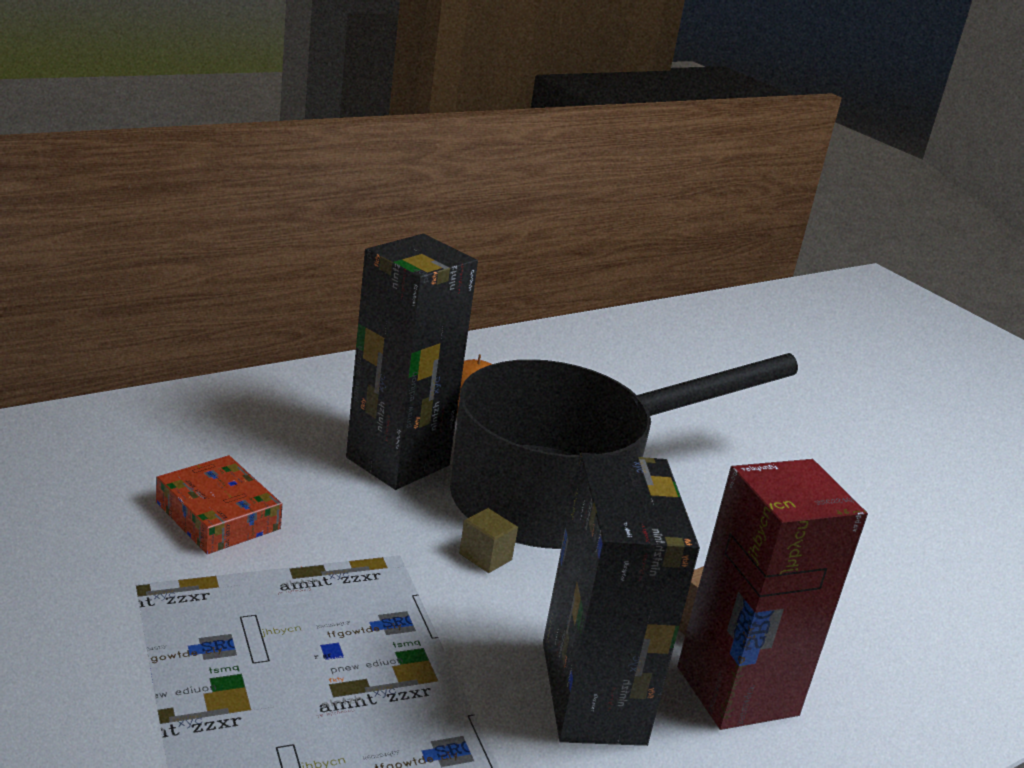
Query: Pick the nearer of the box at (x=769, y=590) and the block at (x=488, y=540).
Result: box
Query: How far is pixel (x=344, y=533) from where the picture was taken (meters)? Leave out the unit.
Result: 1.029
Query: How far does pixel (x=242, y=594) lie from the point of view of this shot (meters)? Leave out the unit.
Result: 0.941
